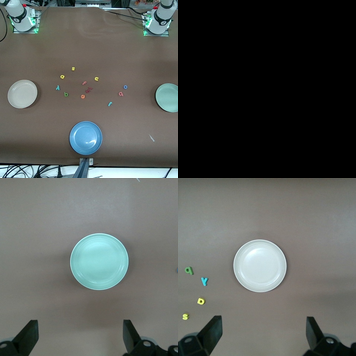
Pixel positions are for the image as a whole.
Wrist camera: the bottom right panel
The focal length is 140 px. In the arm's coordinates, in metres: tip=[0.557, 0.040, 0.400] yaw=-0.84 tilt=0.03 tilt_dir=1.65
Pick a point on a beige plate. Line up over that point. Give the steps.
Beige plate: pixel (260, 265)
Where the gripper would land: (273, 272)
Gap right in the image ≈ -0.051 m
Gap up in the image ≈ 0.030 m
Image right, in the arm's axes = (cos(yaw), sin(yaw)) = (cos(-0.84), sin(-0.84)) = (0.667, -0.745)
Image up, in the arm's axes = (-sin(yaw), cos(yaw)) = (0.745, 0.667)
Move = gap right × image right + gap up × image up = -0.051 × (0.667, -0.745) + 0.030 × (0.745, 0.667) = (-0.012, 0.058) m
Target = tip + move = (0.557, 0.040) + (-0.012, 0.058) = (0.545, 0.098) m
Length of the move = √((-0.012)² + 0.058²) = 0.059 m
Lined up to begin with (within 0.02 m)? 0.059 ≥ 0.02, so no
